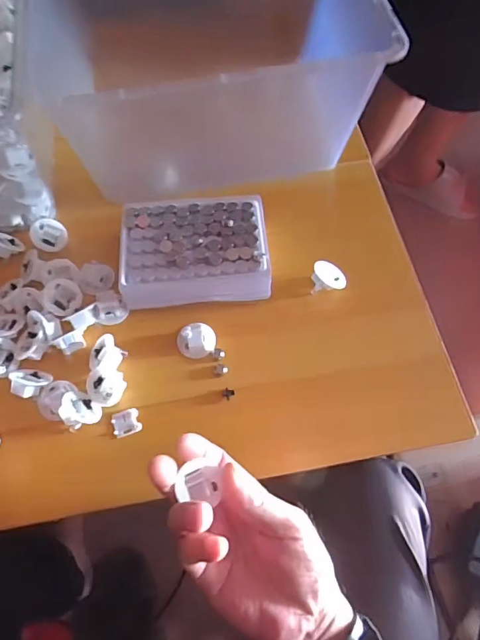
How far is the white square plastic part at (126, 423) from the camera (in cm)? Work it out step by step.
Edge pixels: (113, 433), (142, 425)
Actual size ≈ 2.5 cm
Size in the image = √((142 - 113)² + (433 - 425)²) = 30 px
Focal length ≈ 460 px
Distance = focal length · actual size / size in the image = 460 · 2.5 / 30 = 38.3 cm
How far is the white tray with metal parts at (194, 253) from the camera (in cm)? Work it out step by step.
Edge pixels: (119, 254), (269, 254)
Actual size ≈ 13.8 cm
Size in the image = 269 - 119 = 150 px
Distance = focal length · actual size / size in the image = 460 · 13.8 / 150 = 42.3 cm
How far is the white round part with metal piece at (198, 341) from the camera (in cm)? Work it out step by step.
Edge pixels: (176, 341), (216, 341)
Actual size ≈ 3.5 cm
Size in the image = 216 - 176 = 40 px
Distance = focal length · actual size / size in the image = 460 · 3.5 / 40 = 40.2 cm
